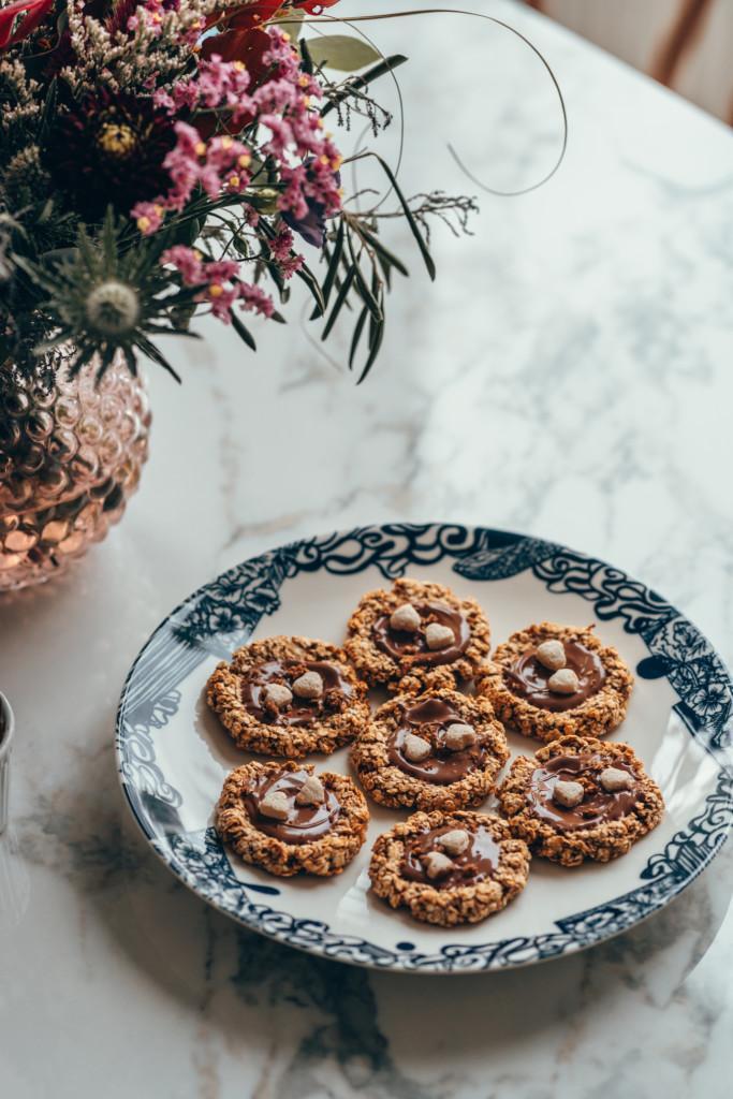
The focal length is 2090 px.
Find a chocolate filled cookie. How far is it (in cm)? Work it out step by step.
Location: (580, 800)
Edges: (498, 795), (662, 800)
Size in the image = sqrt((662 - 498)^2 + (800 - 795)^2) = 164 px
Actual size ≈ 7.1 cm
Depth = focal length * actual size / size in the image = 2090 * 7.1 / 164 = 90.5 cm
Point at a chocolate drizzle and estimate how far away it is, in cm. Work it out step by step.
Location: (594, 792)
Edges: (528, 791), (638, 793)
Size in the image = sqrt((638 - 528)^2 + (793 - 791)^2) = 110 px
Actual size ≈ 4.7 cm
Depth = focal length * actual size / size in the image = 2090 * 4.7 / 110 = 89.3 cm
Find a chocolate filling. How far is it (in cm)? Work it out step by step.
Location: (298, 704)
Edges: (242, 694), (352, 690)
Size in the image = sqrt((352 - 242)^2 + (694 - 690)^2) = 110 px
Actual size ≈ 5.0 cm
Depth = focal length * actual size / size in the image = 2090 * 5.0 / 110 = 95.0 cm
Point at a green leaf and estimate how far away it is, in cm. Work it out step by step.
Location: (409, 218)
Edges: (376, 152), (434, 280)
Size in the image = sqrt((434 - 376)^2 + (280 - 152)^2) = 141 px
Actual size ≈ 5.6 cm
Depth = focal length * actual size / size in the image = 2090 * 5.6 / 141 = 83.0 cm
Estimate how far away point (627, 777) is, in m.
0.904
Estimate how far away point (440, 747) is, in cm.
92.7
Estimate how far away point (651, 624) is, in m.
0.992
